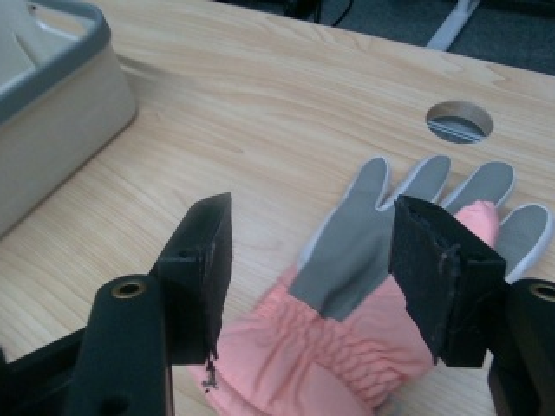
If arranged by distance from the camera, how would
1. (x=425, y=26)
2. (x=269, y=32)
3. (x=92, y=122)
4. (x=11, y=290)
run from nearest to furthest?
(x=11, y=290) < (x=92, y=122) < (x=269, y=32) < (x=425, y=26)

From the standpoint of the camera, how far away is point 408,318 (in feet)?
0.57

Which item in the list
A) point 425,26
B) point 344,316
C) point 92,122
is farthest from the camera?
point 425,26

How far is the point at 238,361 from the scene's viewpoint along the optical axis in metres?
0.17

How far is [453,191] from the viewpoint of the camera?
0.794 ft

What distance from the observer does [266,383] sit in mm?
160

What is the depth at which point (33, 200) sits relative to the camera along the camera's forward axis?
291 mm

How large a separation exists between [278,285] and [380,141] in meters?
0.15

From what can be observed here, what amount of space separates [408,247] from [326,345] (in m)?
0.10

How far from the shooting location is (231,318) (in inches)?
9.00

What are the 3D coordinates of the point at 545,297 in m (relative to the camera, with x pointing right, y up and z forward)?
(0.046, -0.015, 0.065)

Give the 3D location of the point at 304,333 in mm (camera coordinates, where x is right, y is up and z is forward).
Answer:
(13, -60, 179)

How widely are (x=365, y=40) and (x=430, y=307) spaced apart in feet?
1.17

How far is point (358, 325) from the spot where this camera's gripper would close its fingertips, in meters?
0.09

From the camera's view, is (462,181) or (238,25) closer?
(462,181)

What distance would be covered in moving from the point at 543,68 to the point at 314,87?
1.22 meters

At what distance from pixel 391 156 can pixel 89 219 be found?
234mm

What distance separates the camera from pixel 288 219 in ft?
0.87

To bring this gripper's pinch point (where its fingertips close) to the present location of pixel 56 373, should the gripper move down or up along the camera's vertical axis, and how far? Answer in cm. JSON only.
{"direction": "down", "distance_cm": 2.2}

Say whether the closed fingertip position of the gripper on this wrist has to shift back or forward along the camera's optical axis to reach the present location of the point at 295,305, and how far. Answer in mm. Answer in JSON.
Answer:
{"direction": "forward", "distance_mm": 78}

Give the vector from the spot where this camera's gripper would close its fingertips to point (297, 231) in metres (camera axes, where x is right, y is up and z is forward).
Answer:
(0.006, -0.010, 0.146)

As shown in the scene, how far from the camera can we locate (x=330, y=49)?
14.74 inches

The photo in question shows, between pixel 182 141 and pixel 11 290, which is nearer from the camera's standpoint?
pixel 11 290

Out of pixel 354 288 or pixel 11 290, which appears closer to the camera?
pixel 354 288

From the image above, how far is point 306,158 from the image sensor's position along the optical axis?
296mm

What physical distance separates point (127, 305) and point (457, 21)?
5.189 feet

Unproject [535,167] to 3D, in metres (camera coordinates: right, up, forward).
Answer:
(0.182, 0.029, 0.266)
